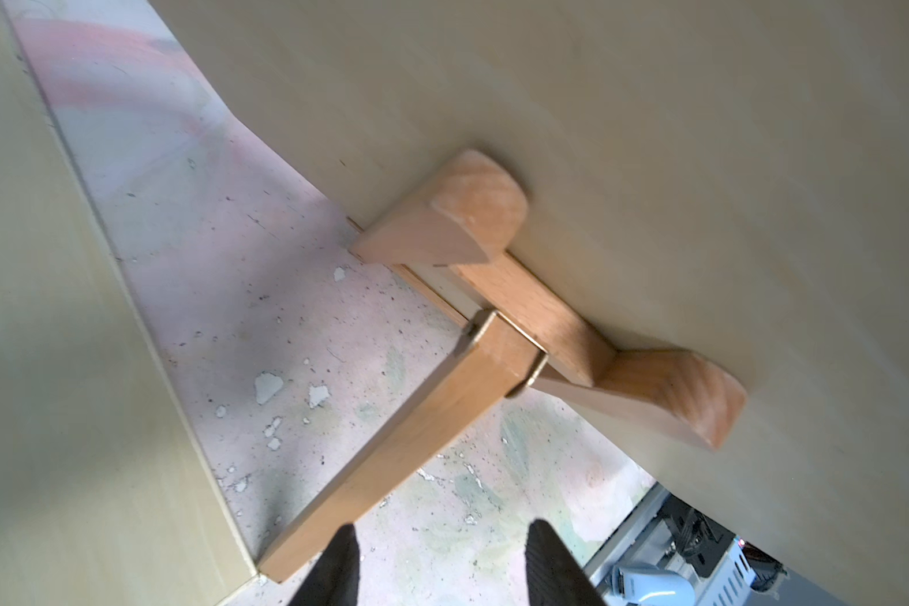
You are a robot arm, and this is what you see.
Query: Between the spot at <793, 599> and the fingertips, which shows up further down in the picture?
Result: The spot at <793, 599>
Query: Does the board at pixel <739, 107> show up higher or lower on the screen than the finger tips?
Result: Higher
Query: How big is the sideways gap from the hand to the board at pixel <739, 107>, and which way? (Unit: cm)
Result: Right: 3.2 cm
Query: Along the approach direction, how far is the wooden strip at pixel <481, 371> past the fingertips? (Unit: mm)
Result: Around 34 mm
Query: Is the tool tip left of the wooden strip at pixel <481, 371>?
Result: Yes
